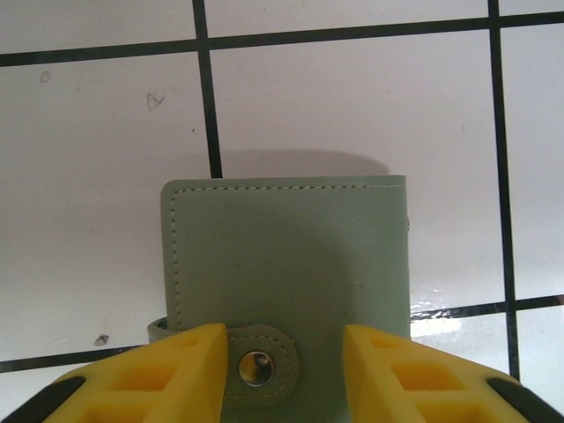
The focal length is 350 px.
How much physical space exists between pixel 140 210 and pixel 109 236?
0.045 ft

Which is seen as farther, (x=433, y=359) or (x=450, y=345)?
(x=450, y=345)

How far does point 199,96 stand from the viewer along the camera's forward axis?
4.50 inches

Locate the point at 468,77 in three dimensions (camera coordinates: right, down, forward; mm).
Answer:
(65, -47, 119)

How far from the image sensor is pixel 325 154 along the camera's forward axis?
11.8cm

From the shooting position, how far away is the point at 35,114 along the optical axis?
0.367 feet

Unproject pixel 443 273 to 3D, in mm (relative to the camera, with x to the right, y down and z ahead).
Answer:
(58, 21, 123)

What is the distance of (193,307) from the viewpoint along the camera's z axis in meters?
0.10

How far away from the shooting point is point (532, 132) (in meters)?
0.12

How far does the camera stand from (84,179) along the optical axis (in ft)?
0.37

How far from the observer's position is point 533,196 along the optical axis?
123 mm

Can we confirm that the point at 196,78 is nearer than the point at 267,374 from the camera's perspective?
No

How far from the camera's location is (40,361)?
0.12 m

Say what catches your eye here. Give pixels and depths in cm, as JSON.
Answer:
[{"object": "card holder", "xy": [291, 256], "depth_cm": 9.5}]

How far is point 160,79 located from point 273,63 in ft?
0.12

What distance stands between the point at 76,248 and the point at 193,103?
2.44 inches

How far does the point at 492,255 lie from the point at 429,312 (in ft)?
0.10

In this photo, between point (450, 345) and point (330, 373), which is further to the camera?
point (450, 345)
